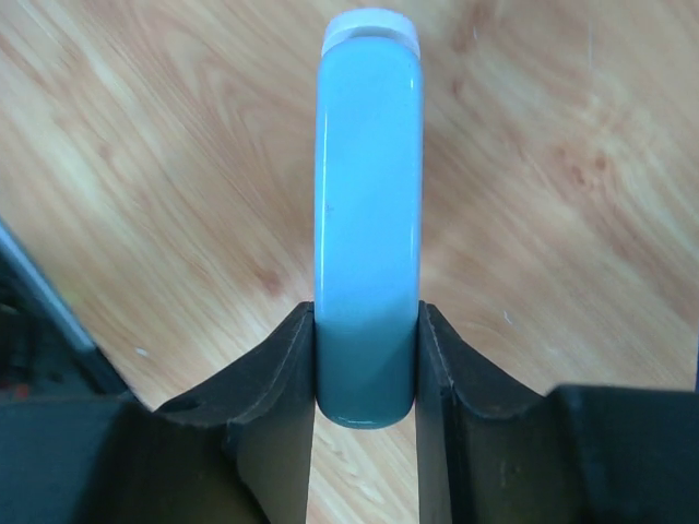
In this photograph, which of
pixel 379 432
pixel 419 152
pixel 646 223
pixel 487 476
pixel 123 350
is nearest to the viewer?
pixel 487 476

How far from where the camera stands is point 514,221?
0.228m

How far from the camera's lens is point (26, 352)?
293 millimetres

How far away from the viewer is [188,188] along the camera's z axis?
0.273 metres

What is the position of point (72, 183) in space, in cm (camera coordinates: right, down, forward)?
(-17.2, -4.9, 29.4)

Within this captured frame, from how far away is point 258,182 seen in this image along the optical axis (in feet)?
0.859

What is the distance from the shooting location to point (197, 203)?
0.894 feet

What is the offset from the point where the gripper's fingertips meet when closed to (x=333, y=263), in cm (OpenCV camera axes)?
(-0.3, -1.7, -2.8)

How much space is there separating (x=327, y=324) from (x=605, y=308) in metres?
0.161

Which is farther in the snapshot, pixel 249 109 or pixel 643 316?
pixel 249 109

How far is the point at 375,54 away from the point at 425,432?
91 millimetres

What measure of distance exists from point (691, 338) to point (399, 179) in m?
0.182

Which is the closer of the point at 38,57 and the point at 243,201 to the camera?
the point at 243,201

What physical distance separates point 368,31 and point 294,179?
14.1 cm

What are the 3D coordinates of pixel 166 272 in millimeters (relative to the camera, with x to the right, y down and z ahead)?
(-108, 6, 281)

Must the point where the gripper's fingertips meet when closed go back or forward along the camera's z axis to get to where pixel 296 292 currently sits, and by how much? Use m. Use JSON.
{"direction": "forward", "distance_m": 0.111}

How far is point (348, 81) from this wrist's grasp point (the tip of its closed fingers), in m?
0.071

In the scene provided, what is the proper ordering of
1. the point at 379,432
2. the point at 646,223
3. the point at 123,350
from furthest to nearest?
the point at 123,350 → the point at 379,432 → the point at 646,223

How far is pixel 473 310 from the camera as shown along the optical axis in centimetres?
23.6

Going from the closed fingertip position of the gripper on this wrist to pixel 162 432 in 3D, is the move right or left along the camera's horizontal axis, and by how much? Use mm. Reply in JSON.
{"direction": "left", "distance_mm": 16}

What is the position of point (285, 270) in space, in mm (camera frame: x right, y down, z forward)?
(-35, 4, 261)

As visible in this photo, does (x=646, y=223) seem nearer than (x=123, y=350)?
Yes

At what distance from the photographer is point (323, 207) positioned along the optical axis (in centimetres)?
12.0

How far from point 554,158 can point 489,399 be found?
0.595 feet

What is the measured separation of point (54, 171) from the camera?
0.975ft

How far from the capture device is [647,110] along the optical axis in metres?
0.209

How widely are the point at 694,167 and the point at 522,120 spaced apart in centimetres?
7.9
